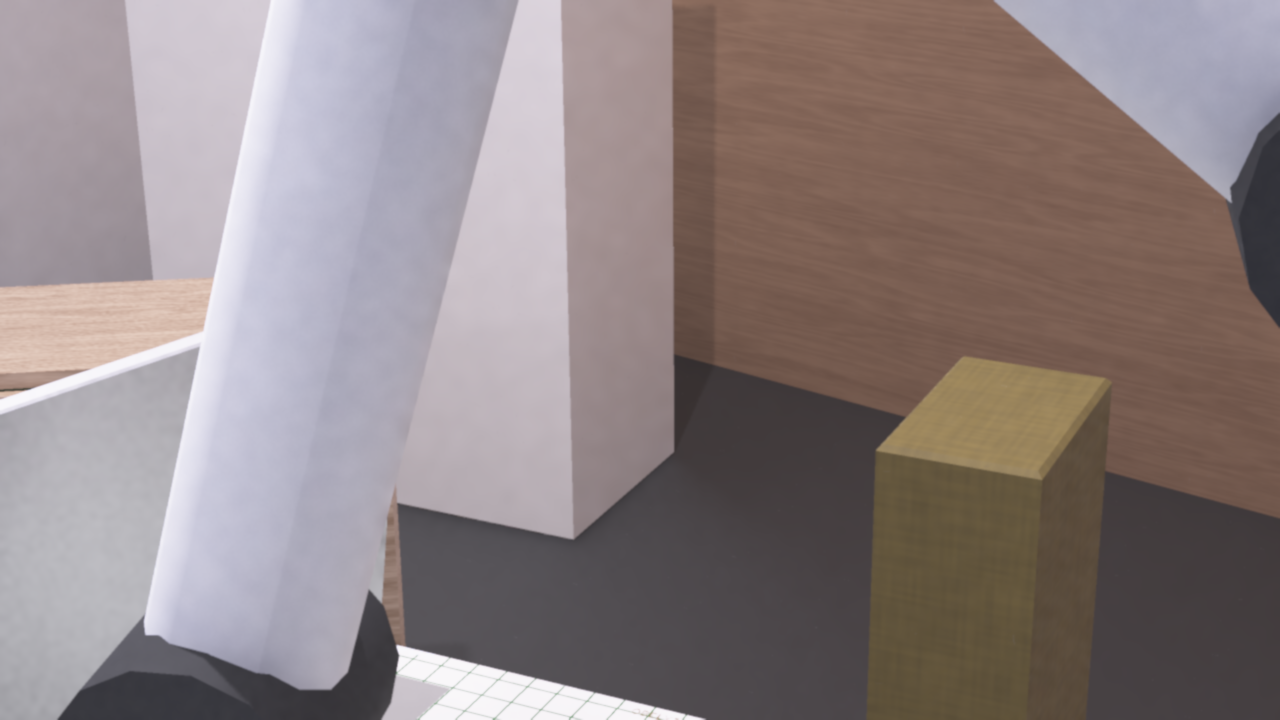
Camera-wise, pixel [239, 126] or pixel [763, 704], which is closer?
Pixel [763, 704]

Pixel [3, 610] is how far from the camera? [centimetres] Roughly is fine. Write numbers in words.
Seventy-five centimetres

Tell me how far it is between pixel [239, 126] and pixel [886, 367]. [centimetres] Roughly is fine. Write numbers in words.
One hundred seven centimetres

Can you tell if pixel [321, 684] is closer to the camera than pixel [886, 367]? (Y/N)
Y

Distance of pixel [706, 157] from camera < 200 centimetres? (Y/N)
N

Check whether the distance from the camera to pixel [730, 328] is below 100 centimetres. (Y/N)
N

How far do you reckon pixel [3, 610] is from pixel [730, 328]? [centimetres] Roughly is fine. Write numbers in words.
Two hundred seventy-one centimetres

